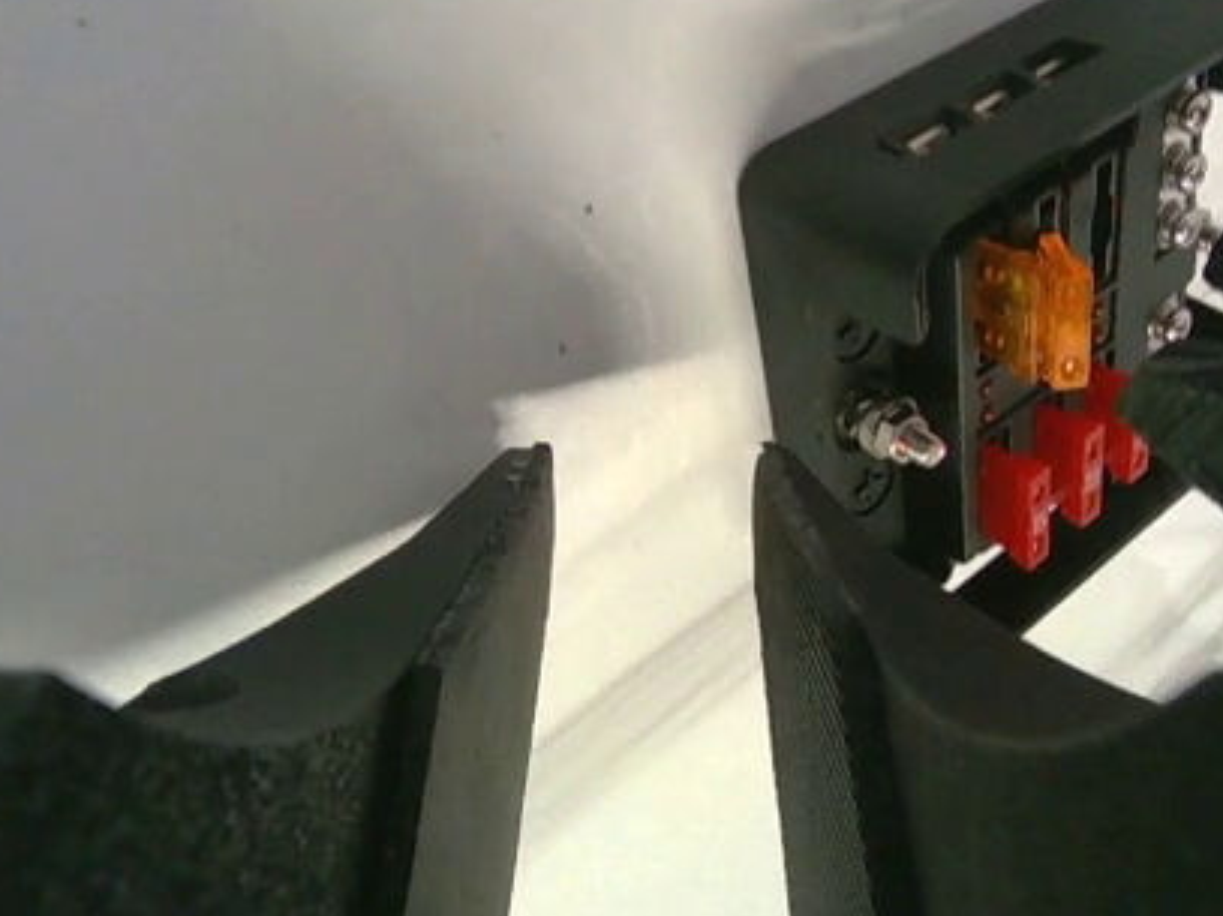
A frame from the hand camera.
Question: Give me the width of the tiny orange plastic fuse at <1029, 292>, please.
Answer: Roughly 0.015 m

